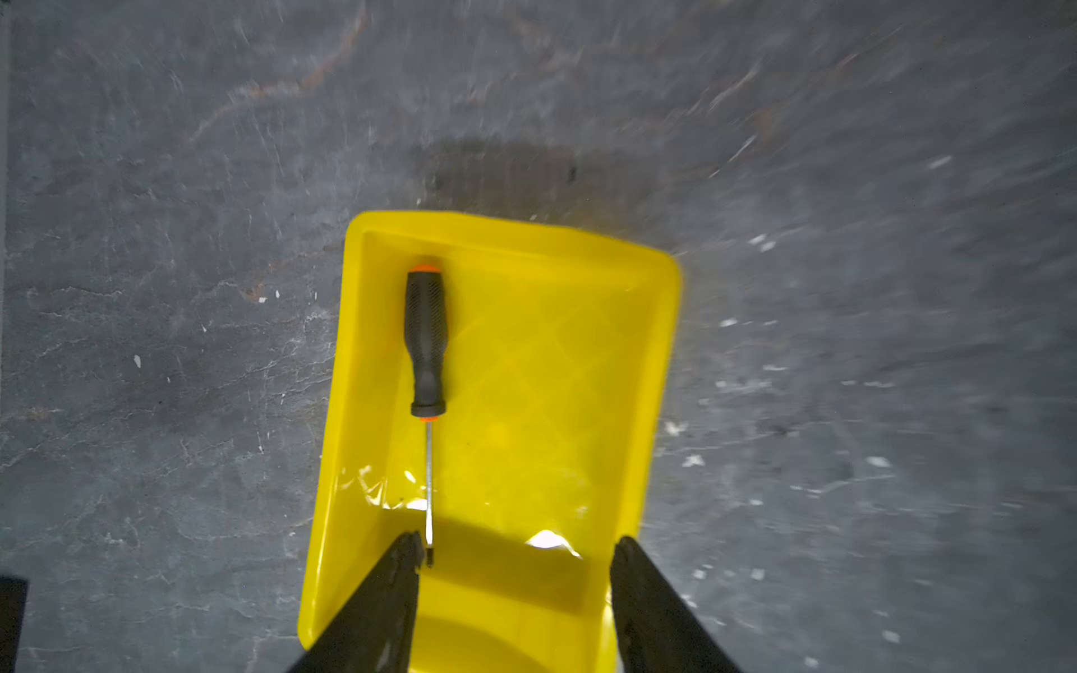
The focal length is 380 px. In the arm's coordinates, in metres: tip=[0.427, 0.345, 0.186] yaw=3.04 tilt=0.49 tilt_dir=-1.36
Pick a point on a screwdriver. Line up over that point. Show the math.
Screwdriver: pixel (427, 338)
Spot straight below the gripper: (558, 409)
Offset right in the picture ≈ -0.081 m
Offset up in the picture ≈ 0.048 m
Picture right, in the arm's axes = (cos(yaw), sin(yaw)) = (cos(3.04), sin(3.04)) = (-0.995, 0.101)
Picture up, in the arm's axes = (-sin(yaw), cos(yaw)) = (-0.101, -0.995)
Move = offset right × picture right + offset up × picture up = -0.081 × (-0.995, 0.101) + 0.048 × (-0.101, -0.995) = (0.076, -0.056) m
Goal = tip + move = (0.427, 0.345) + (0.076, -0.056) = (0.503, 0.289) m
Length of the move = √(0.076² + (-0.056)²) = 0.094 m
Already lined up (within 0.02 m)? 0.094 ≥ 0.02, so no
